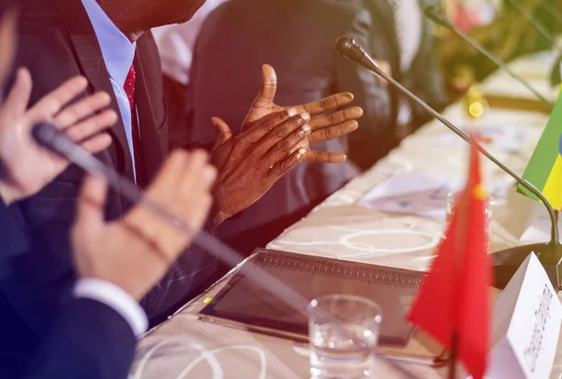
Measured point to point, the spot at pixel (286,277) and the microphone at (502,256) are 10.4 inches apart.
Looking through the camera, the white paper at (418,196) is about 58.5 inches away.
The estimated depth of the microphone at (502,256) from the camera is 47.6 inches.
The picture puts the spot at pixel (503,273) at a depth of 45.8 inches.
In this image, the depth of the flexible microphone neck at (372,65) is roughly 47.3 inches.
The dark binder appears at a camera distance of 45.1 inches.
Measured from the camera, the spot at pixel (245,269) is 46.5 inches away.
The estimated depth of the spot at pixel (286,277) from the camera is 46.1 inches.
